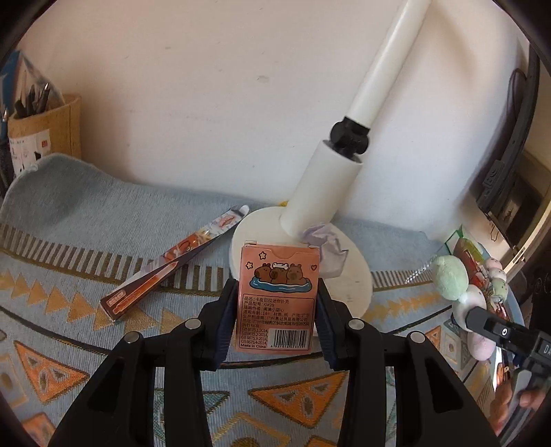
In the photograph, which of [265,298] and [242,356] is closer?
[265,298]

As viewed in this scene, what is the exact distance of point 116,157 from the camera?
19.7 centimetres

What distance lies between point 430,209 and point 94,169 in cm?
61.4

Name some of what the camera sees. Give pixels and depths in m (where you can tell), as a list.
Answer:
- long pen package [172,268]: 0.161 m
- patterned cloth [69,220]
- pink card box [276,299]: 0.100 m
- crumpled tissue [329,248]: 0.167 m

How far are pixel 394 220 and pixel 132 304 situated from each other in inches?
17.35

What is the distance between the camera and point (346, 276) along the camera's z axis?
22.0 cm

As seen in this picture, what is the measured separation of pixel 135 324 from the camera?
125mm

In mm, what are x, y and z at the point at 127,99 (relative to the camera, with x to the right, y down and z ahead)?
(-159, -142, 158)

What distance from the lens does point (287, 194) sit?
292mm

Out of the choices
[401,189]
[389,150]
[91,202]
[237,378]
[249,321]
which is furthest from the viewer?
[401,189]

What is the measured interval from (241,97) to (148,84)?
106mm

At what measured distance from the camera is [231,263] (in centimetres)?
19.4

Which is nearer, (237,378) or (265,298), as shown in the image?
(265,298)

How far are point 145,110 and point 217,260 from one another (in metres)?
0.184

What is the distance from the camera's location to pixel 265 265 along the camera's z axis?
0.340ft

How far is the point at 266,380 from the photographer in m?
0.130

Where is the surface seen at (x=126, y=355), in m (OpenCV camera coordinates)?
(-0.052, 0.045, 0.052)

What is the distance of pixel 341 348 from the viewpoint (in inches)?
2.64
